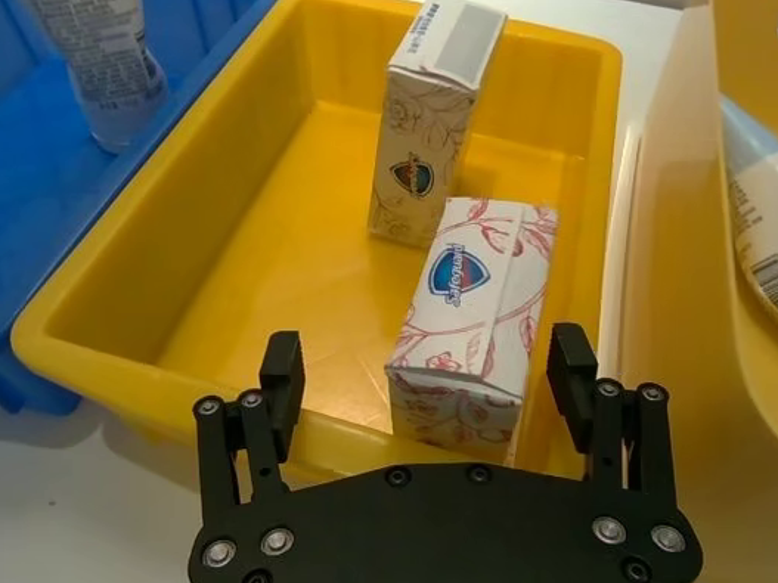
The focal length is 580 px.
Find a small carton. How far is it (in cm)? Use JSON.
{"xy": [471, 319], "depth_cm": 14.4}
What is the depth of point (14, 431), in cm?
23.1
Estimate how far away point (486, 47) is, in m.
0.224
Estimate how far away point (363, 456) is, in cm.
15.9
